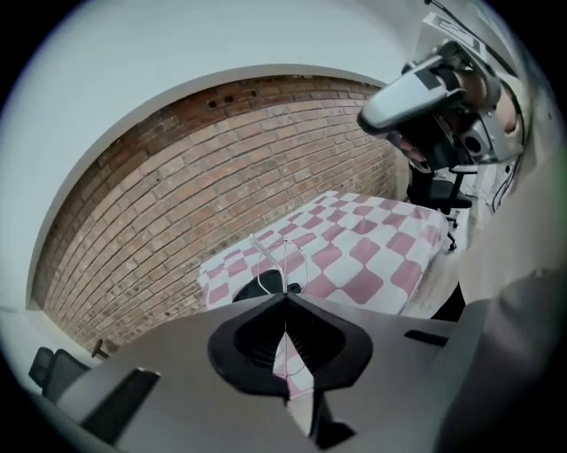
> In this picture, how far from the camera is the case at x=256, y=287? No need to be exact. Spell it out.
Thirty-three centimetres.
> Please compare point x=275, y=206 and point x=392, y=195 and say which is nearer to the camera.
Point x=275, y=206.
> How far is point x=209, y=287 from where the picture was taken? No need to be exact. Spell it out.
Forty-five centimetres.
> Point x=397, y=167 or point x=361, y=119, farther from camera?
Point x=397, y=167.
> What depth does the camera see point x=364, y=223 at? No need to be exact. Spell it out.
Forty-two centimetres.
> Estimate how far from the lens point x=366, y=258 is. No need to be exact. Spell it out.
Thirty-one centimetres.
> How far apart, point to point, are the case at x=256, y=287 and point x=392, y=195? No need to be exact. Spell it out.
One hundred sixty-five centimetres.
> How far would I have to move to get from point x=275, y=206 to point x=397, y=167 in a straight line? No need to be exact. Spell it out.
One hundred forty-eight centimetres.
